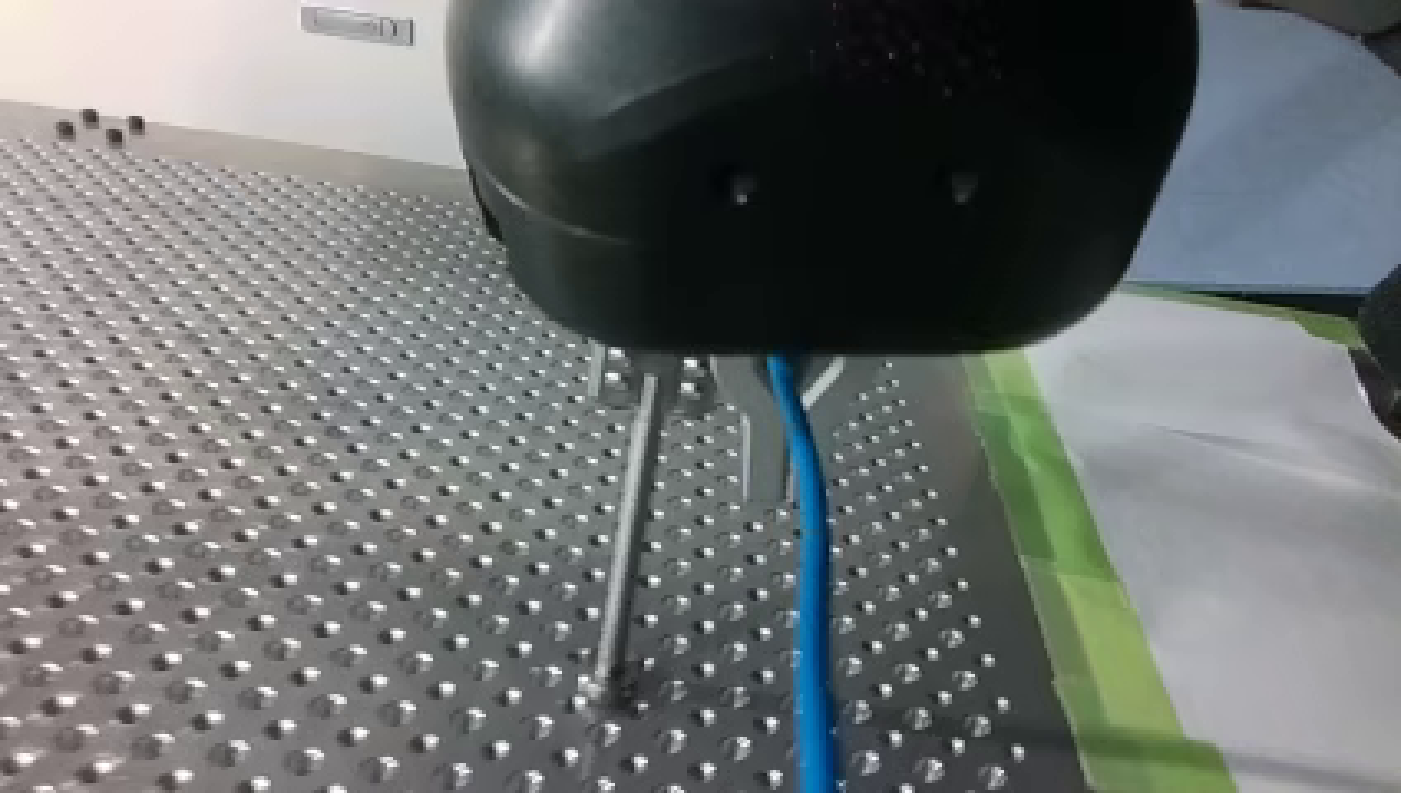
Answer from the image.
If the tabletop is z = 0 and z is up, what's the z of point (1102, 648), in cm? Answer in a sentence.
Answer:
Relative to the tabletop, the height of point (1102, 648) is 0.0 centimeters.
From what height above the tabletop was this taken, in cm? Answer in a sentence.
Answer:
The camera is 23.7 centimeters above the tabletop.
